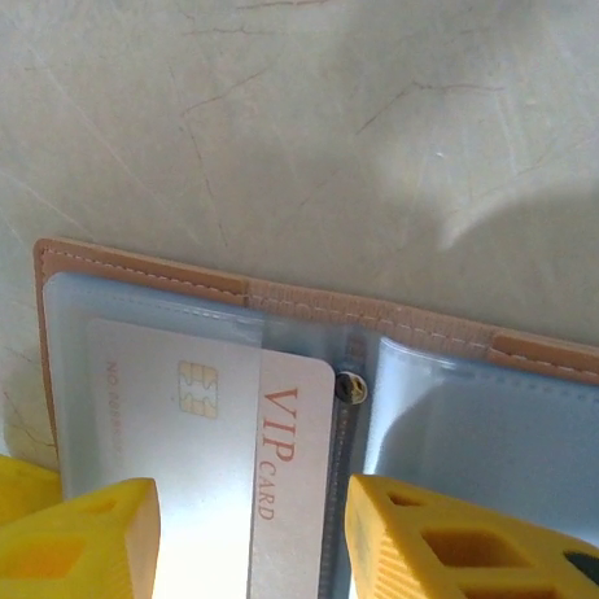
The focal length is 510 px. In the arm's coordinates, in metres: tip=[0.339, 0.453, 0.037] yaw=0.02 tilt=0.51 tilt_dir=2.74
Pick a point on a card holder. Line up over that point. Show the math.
Card holder: at (555, 453)
Spot straight below the gripper: (285, 462)
Gap right in the image ≈ 0.047 m
Gap up in the image ≈ 0.014 m
Image right, in the arm's axes = (cos(yaw), sin(yaw)) = (cos(0.02), sin(0.02)) = (1.000, 0.020)
Image up, in the arm's axes = (-sin(yaw), cos(yaw)) = (-0.020, 1.000)
Move = gap right × image right + gap up × image up = 0.047 × (1.000, 0.020) + 0.014 × (-0.020, 1.000) = (0.047, 0.015) m
Goal = tip + move = (0.339, 0.453) + (0.047, 0.015) = (0.386, 0.468) m
Distance to move = √(0.047² + 0.015²) = 0.049 m
Lined up before moving (within 0.02 m)? 0.049 ≥ 0.02, so no
